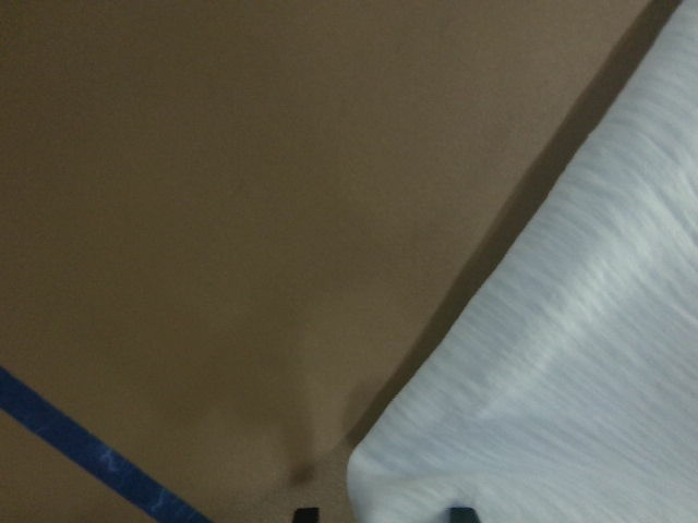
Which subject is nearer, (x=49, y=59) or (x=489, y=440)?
(x=49, y=59)

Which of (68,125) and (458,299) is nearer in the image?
(68,125)

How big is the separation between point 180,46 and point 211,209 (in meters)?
0.05

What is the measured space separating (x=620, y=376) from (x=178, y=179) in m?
0.15

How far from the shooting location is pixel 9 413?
0.475 feet

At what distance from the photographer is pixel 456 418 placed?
0.515ft

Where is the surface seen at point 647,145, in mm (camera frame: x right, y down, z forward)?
(94, -38, 160)

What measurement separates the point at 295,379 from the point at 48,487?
78mm

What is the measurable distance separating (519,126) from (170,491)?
6.20 inches

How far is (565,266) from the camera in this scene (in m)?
0.16

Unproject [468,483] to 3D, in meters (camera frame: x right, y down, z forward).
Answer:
(0.037, 0.068, 0.157)

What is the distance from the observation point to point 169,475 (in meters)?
0.15

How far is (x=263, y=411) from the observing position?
0.16m

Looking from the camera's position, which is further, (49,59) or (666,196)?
(666,196)

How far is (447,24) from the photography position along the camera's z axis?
0.16 metres

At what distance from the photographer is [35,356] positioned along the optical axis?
14.5 centimetres

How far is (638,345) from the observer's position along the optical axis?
6.57 inches

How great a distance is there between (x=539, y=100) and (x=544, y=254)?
4.9cm

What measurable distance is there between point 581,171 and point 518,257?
0.04 meters

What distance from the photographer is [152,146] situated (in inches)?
5.72

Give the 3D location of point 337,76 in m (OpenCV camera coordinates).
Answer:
(-0.004, -0.056, 0.152)
